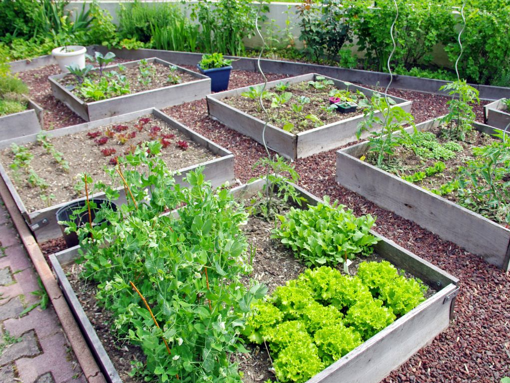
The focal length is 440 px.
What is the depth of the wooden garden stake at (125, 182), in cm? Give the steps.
Edge pixels: (116, 165), (137, 209)
Real size ≈ 30.8 cm
Apparent size = √((137 − 116)² + (209 − 165)²) = 49 px
Depth = focal length × real size / apparent size = 440 × 30.8 / 49 = 276.6 cm
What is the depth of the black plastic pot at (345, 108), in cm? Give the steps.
Edge pixels: (336, 107), (357, 107)
Real size ≈ 24.8 cm
Apparent size = 357 − 336 = 21 px
Depth = focal length × real size / apparent size = 440 × 24.8 / 21 = 519.6 cm
